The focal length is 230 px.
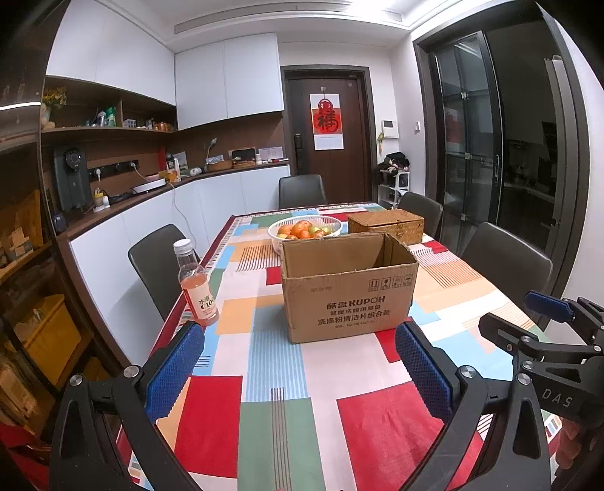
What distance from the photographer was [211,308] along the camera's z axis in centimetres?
48.0

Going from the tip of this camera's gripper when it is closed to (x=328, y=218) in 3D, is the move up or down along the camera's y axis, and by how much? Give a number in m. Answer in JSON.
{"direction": "up", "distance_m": 0.183}

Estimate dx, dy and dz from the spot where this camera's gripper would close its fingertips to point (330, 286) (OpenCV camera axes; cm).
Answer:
(4.8, 1.1, 22.8)

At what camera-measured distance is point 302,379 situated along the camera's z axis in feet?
1.14

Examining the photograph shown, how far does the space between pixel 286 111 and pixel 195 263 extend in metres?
2.23

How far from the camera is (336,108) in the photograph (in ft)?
7.23

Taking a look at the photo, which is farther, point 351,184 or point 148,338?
point 351,184

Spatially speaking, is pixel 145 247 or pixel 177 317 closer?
pixel 177 317

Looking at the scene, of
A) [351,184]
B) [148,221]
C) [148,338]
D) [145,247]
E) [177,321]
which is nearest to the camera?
[177,321]

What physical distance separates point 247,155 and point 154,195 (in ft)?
3.81

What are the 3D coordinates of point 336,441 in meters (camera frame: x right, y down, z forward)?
(0.051, 0.249, 0.238)

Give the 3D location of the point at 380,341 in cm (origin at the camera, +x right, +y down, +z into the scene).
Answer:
(15.4, 16.0, 40.0)

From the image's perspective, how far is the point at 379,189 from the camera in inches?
96.50

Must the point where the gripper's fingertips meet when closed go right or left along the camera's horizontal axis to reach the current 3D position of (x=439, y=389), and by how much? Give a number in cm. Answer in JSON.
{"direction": "right", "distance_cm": 5.3}

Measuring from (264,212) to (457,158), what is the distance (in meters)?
1.62

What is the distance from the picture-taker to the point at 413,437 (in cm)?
21.9

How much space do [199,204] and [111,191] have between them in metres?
0.90

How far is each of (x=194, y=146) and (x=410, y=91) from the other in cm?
229.3

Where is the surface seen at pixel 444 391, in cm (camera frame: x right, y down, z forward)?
(5.3, 4.9, 6.2)

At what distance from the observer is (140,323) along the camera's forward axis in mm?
975

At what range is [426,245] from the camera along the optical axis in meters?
0.74

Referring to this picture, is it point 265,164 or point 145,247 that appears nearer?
point 145,247

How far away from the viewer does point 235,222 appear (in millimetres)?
1207

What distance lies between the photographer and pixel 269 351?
0.41m

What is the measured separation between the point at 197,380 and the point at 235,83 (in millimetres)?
2232

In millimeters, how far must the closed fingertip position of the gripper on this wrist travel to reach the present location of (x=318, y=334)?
300

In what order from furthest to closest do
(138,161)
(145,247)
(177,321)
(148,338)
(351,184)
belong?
1. (351,184)
2. (138,161)
3. (148,338)
4. (145,247)
5. (177,321)
